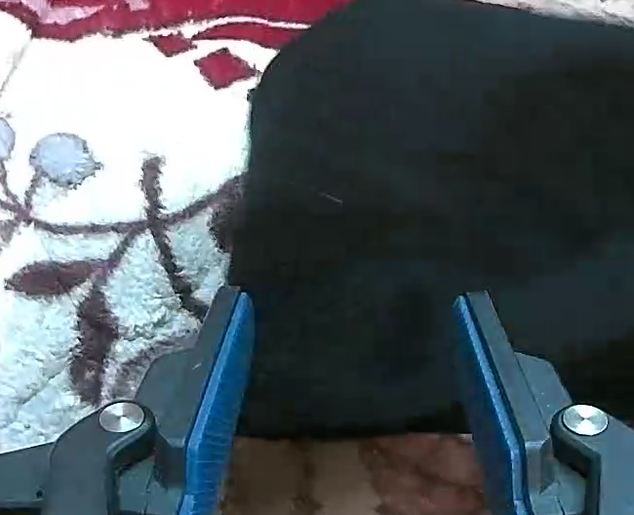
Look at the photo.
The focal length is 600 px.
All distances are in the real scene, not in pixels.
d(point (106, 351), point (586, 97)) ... 0.178 meters
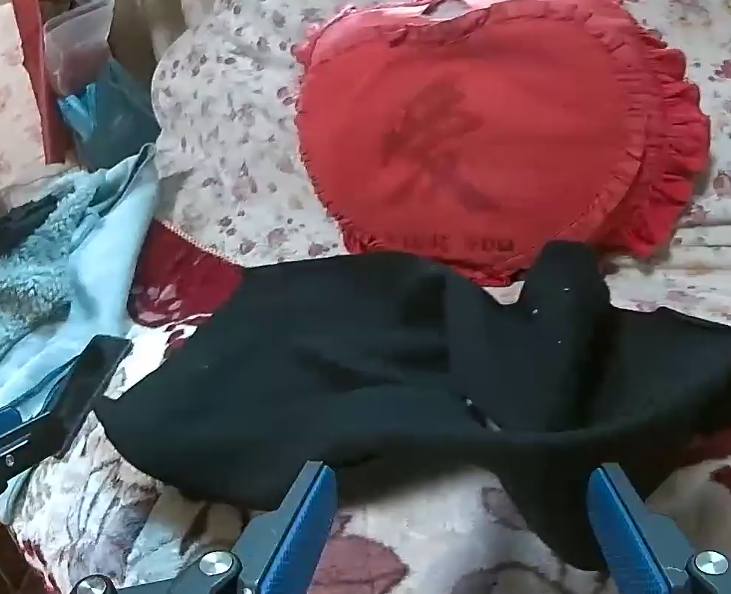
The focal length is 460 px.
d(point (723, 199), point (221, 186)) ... 0.691 meters
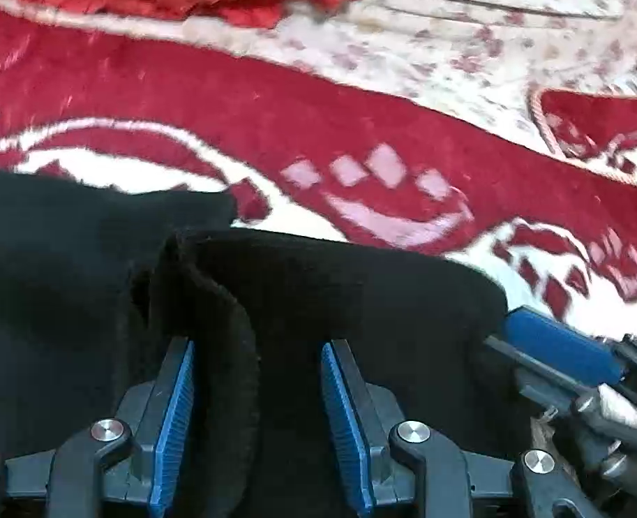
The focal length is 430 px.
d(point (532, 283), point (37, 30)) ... 0.343 meters
